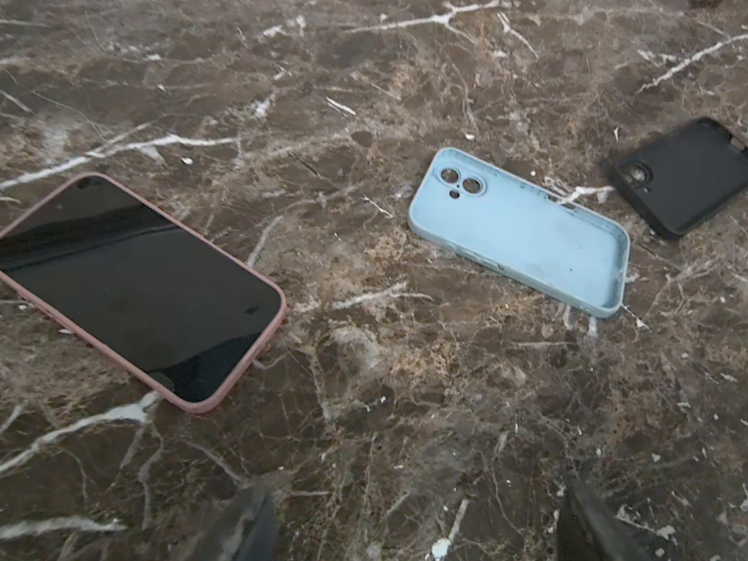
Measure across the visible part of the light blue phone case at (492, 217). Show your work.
Actual size ≈ 15.3 cm
Edges: (420, 184), (624, 278)
Size in the image = sqrt((624 - 420)^2 + (278 - 184)^2) = 225 px
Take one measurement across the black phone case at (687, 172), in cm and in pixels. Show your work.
Actual size ≈ 7.6 cm
Edges: (661, 135), (716, 212)
Size in the image = sqrt((716 - 661)^2 + (212 - 135)^2) = 95 px
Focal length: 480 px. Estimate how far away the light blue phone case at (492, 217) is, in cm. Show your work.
Depth = focal length * actual size / size in the image = 480 * 15.3 / 225 = 32.6 cm
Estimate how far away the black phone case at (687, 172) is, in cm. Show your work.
Depth = focal length * actual size / size in the image = 480 * 7.6 / 95 = 38.4 cm
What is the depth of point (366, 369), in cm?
26.3
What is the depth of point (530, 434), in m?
0.259
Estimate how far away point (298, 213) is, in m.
0.311
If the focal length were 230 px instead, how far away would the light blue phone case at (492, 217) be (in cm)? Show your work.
Depth = focal length * actual size / size in the image = 230 * 15.3 / 225 = 15.6 cm
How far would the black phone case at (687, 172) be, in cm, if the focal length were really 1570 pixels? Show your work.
Depth = focal length * actual size / size in the image = 1570 * 7.6 / 95 = 125.6 cm
